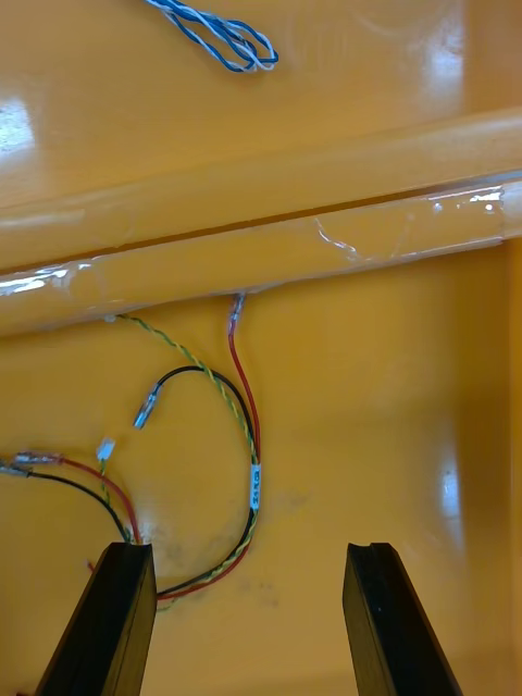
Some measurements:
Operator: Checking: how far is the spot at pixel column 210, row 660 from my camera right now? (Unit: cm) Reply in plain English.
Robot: The camera sees the spot at pixel column 210, row 660 at a depth of 23.7 centimetres.
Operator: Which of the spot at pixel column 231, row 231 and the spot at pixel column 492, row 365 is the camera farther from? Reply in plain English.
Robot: As for the spot at pixel column 231, row 231 and the spot at pixel column 492, row 365, the farther away is the spot at pixel column 492, row 365.
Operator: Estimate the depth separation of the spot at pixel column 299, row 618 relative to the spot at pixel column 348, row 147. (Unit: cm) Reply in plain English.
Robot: Measured from the camera, the spot at pixel column 299, row 618 sits behind the spot at pixel column 348, row 147 by 12.3 centimetres.
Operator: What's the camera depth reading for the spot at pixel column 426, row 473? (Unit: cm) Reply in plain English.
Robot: The spot at pixel column 426, row 473 appears at a camera distance of 20.8 centimetres.
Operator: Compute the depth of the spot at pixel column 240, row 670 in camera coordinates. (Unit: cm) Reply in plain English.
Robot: The distance between the lens and the spot at pixel column 240, row 670 is 24.0 centimetres.
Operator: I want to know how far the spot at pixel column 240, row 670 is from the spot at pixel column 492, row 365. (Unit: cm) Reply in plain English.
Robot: The 3D distance between the spot at pixel column 240, row 670 and the spot at pixel column 492, row 365 comes to 21.4 centimetres.
